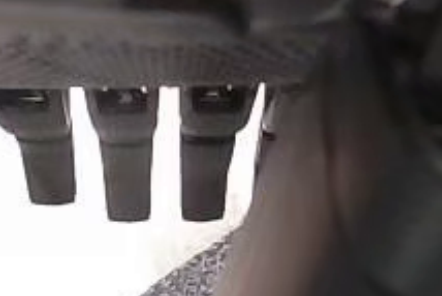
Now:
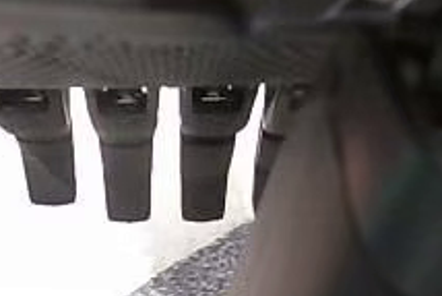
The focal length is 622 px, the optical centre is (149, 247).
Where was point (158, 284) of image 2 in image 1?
[158, 291]
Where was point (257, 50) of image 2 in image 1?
on the gripper
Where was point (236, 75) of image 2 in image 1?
on the gripper
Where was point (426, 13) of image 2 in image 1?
on the gripper
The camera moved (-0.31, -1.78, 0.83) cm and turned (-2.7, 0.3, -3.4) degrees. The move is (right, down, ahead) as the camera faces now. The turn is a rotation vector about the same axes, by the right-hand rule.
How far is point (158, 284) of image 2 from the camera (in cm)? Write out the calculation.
Match in image 1: (158, 291)
Lens distortion: small
With the camera's turn undone = (158, 291) rotated by (2.7, -0.3, 3.4) degrees = (153, 262)
Shift in y = 262 − 284 = -22 px
Pixels from centre = 262 − 247 = 15 px
Depth = (focal length × move down − pixels from centre × move ahead) / shift = (622 × (-1.78) − 15 × 0.83) / (-22) = (-1107.16 − 12.45) / (-22) = -1119.61 / (-22) = 50.9 cm
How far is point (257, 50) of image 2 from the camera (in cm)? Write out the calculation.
Match in image 1: it moves with the camera, so can't triangulate
Depth ≈ 6.7 cm
